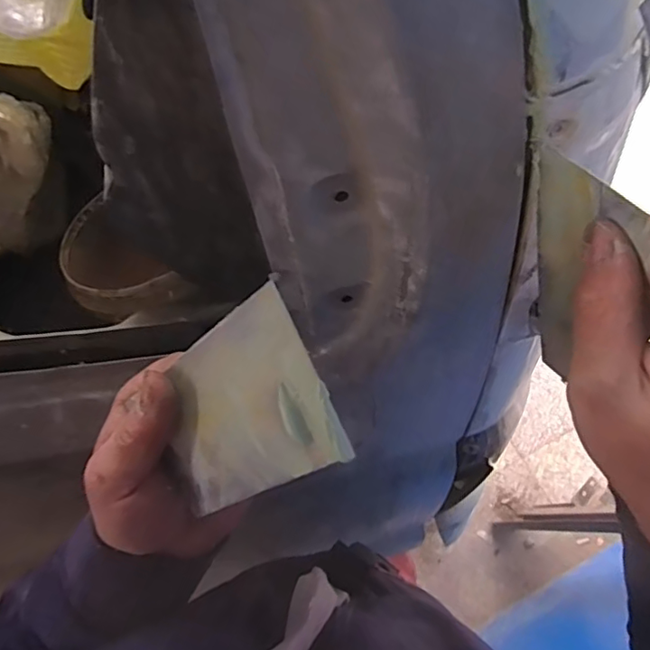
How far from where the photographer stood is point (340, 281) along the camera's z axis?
32.0 centimetres

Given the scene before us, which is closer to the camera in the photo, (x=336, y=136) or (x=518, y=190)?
(x=336, y=136)

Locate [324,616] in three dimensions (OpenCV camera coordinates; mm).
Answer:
(0, 171, 325)

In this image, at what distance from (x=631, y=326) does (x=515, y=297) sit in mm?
135

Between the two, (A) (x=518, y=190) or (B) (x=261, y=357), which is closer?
(B) (x=261, y=357)

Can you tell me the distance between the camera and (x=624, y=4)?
223mm

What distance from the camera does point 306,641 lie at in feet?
0.997

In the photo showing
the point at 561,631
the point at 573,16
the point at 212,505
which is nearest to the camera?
the point at 573,16

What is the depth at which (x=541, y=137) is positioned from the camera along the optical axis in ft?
0.826

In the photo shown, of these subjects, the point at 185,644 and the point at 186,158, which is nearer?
the point at 185,644

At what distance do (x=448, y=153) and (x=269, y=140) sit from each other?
7.8cm

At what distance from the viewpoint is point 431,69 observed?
21.0 centimetres

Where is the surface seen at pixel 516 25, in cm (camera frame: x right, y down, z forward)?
(7.2, -11.2, 20.7)

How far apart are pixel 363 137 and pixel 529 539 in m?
1.469

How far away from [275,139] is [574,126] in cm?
13.5

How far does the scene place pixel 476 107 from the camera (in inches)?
8.95

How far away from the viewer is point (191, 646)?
0.310m

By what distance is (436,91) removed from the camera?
0.217 meters

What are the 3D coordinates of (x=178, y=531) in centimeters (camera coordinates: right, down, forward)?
(-8.1, 11.4, 30.6)

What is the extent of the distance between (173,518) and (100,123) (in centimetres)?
22.8

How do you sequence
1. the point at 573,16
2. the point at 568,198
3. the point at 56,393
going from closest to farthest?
the point at 573,16
the point at 568,198
the point at 56,393

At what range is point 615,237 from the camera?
0.222 meters

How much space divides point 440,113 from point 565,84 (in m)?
0.057
